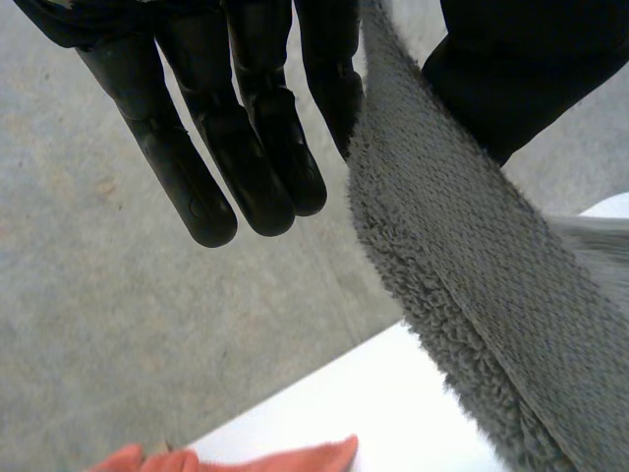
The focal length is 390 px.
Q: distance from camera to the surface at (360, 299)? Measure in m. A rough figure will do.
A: 0.68 meters.
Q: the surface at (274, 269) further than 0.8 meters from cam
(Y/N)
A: N.
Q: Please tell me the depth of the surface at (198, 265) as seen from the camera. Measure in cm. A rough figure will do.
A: 60 centimeters.
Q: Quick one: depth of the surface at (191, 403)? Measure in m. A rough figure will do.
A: 0.60 meters.
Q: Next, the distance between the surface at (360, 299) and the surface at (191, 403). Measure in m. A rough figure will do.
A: 0.32 meters.
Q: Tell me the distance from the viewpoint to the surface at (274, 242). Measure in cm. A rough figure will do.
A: 64 centimeters.
